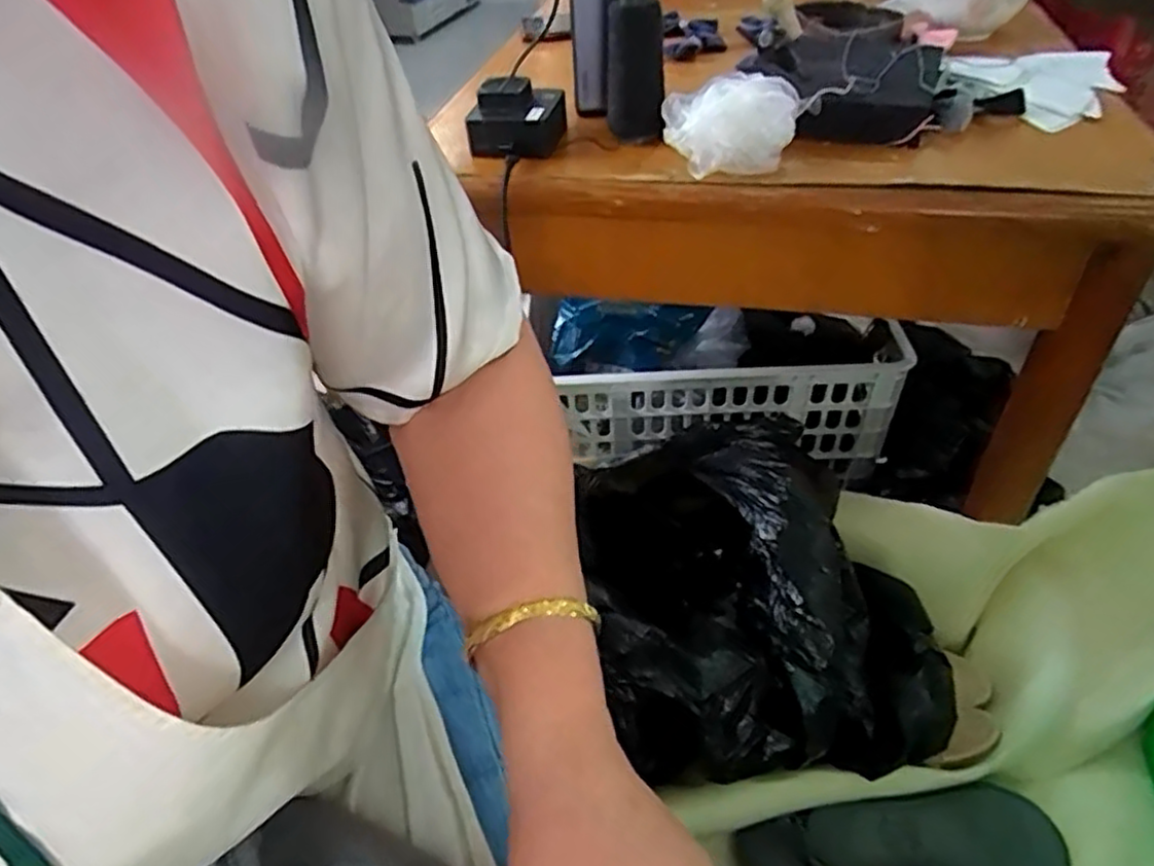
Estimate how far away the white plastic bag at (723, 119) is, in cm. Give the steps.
Opposite edges: (661, 113), (801, 113)
Real size ≈ 10.8 cm
Apparent size = 801 - 661 = 140 px
Focal length ≈ 720 px
Distance = focal length × real size / apparent size = 720 × 10.8 / 140 = 55.5 cm
